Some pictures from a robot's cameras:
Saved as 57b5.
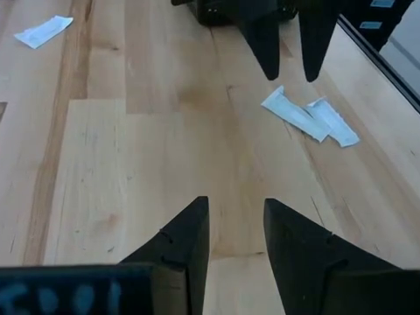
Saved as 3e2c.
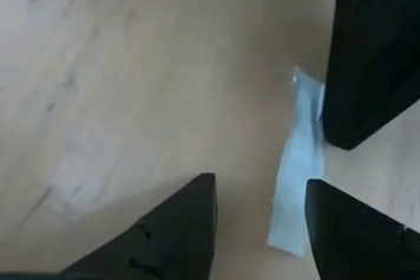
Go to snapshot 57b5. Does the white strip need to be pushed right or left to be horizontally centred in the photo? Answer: right
